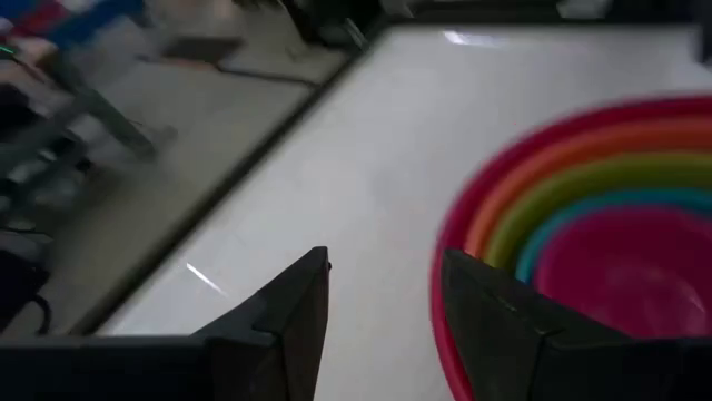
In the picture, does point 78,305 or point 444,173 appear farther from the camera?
point 78,305

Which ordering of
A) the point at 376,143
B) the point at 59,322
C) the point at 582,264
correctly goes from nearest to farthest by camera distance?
the point at 582,264, the point at 376,143, the point at 59,322

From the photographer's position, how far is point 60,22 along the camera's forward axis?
3820 millimetres

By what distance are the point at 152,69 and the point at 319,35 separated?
2064 mm

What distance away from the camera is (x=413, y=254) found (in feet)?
1.14

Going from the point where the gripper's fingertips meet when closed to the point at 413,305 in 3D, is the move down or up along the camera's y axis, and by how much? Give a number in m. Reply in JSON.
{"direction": "down", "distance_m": 0.070}

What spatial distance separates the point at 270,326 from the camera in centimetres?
6.0

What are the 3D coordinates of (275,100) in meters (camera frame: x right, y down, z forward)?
(-0.555, -0.686, 2.400)

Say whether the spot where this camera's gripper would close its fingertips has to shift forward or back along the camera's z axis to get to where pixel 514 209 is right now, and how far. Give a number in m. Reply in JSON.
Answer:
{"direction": "forward", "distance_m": 0.120}

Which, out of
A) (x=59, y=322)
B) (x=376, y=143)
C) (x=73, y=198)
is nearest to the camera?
(x=376, y=143)

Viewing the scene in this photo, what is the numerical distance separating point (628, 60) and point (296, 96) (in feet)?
7.02

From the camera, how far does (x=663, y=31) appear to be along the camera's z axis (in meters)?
0.41

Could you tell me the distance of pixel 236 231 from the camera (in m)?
0.46

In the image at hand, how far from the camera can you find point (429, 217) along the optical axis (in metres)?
0.37

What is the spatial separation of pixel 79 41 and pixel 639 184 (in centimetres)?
529.9

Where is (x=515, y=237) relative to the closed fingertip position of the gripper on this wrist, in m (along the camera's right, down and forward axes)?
(0.089, 0.002, 0.116)

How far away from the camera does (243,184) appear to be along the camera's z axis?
1.683 ft

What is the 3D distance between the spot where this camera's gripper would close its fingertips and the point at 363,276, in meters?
0.25

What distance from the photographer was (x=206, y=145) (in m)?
2.34

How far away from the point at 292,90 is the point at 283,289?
2.50 m

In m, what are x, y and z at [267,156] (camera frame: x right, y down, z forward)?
(-0.135, -0.070, 0.534)

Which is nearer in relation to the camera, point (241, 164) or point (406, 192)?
point (406, 192)

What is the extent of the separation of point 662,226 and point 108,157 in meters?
3.29

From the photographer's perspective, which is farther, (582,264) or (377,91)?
(377,91)

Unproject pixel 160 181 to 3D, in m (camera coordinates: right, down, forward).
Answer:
(-1.243, -0.143, 2.250)

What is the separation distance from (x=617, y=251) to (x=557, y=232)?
3.8 cm

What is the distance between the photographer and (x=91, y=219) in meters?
2.24
